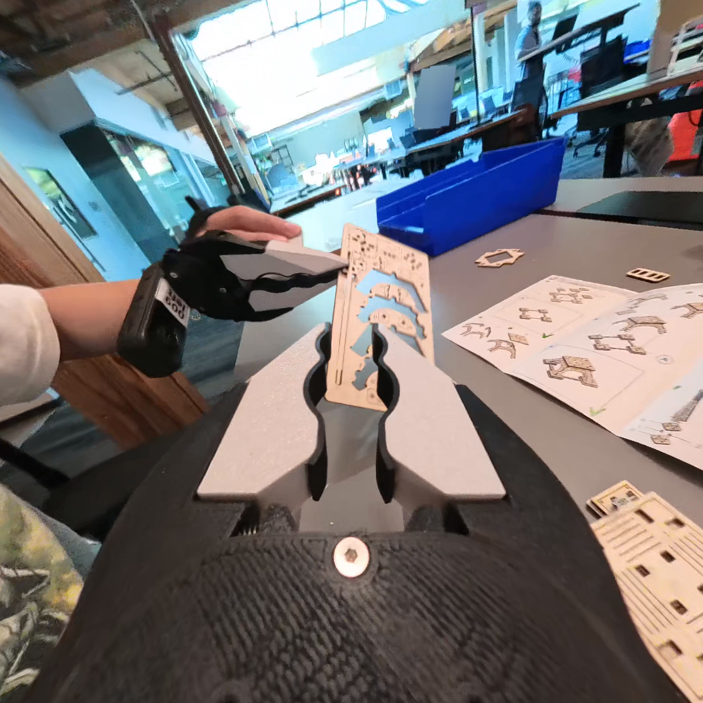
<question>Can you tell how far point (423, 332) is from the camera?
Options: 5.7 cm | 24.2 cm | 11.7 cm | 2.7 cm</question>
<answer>24.2 cm</answer>
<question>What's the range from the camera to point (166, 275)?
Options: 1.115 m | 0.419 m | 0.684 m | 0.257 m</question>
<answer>0.257 m</answer>
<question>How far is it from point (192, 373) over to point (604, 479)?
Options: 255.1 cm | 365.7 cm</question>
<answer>255.1 cm</answer>
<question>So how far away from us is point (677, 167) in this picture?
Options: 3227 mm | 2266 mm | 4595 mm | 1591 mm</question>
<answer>2266 mm</answer>
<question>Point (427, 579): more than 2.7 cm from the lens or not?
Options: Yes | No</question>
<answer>Yes</answer>
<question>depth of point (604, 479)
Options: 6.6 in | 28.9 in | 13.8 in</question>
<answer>6.6 in</answer>
